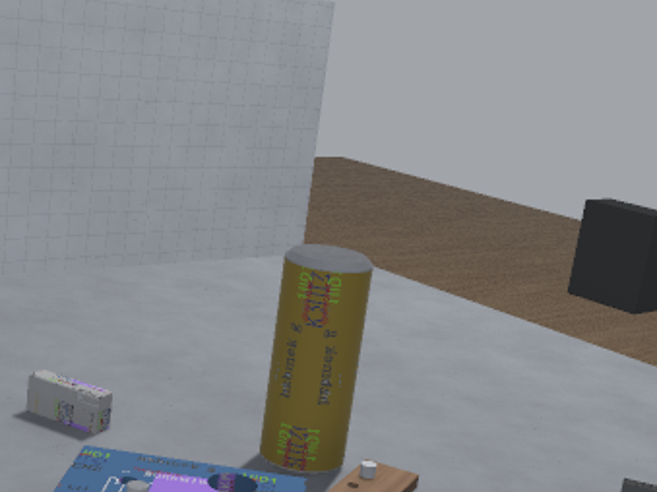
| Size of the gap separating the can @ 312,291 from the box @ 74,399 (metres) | 0.096 |
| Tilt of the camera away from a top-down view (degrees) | 78 |
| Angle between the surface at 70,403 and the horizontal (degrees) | 90 |
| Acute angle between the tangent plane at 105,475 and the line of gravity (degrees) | 90 |
